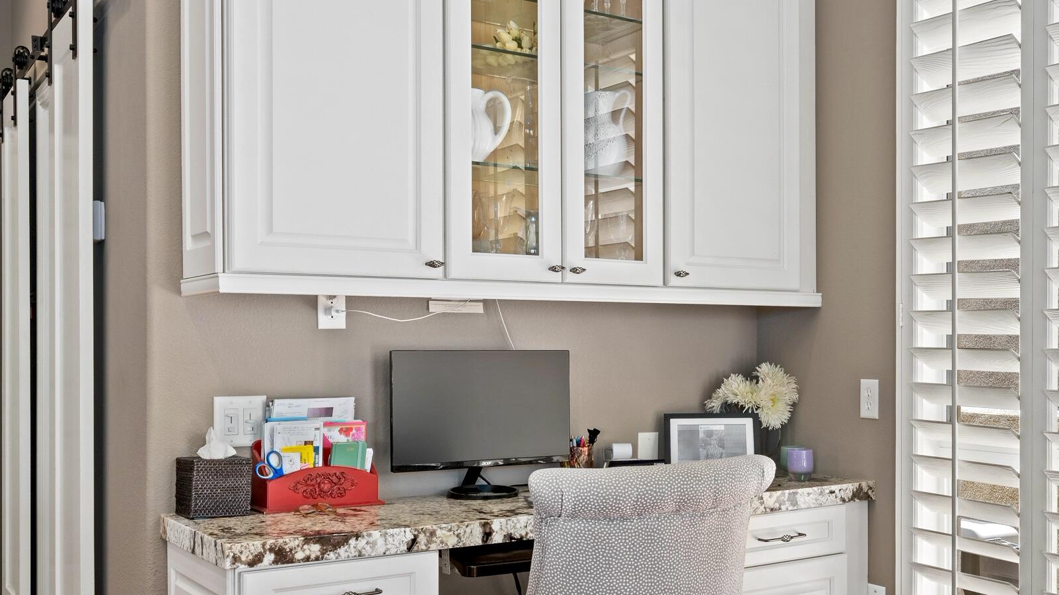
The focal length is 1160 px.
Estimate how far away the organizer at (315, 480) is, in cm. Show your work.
Edge pixels: (252, 478), (379, 503)
Real size ≈ 33.9 cm
Size in pixels = √((379 − 252)² + (503 − 478)²) = 129 px
Distance = focal length × real size / size in pixels = 1160 × 33.9 / 129 = 304.8 cm
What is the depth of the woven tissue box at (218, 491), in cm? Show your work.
Edge pixels: (175, 486), (252, 486)
Real size ≈ 19.0 cm
Size in pixels = 252 − 175 = 77 px
Distance = focal length × real size / size in pixels = 1160 × 19.0 / 77 = 286.2 cm
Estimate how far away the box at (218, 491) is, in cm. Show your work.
Edge pixels: (175, 487), (251, 487)
Real size ≈ 19.0 cm
Size in pixels = 251 − 175 = 76 px
Distance = focal length × real size / size in pixels = 1160 × 19.0 / 76 = 290.0 cm
